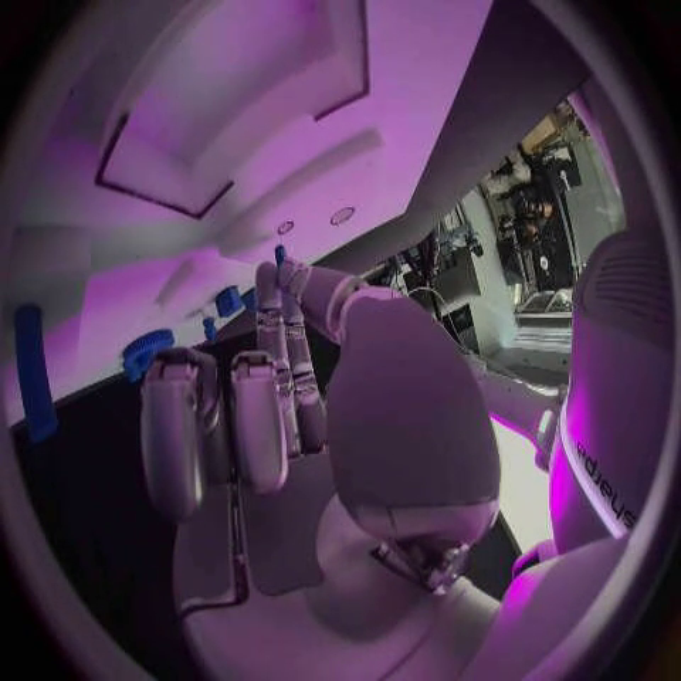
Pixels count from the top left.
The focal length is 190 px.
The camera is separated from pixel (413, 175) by 139 millimetres.
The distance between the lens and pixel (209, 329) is 180 millimetres.
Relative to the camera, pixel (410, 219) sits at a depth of 280 millimetres.
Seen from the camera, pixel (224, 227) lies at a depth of 91 millimetres.
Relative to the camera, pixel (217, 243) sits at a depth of 99 millimetres.
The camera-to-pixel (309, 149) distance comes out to 72 millimetres.
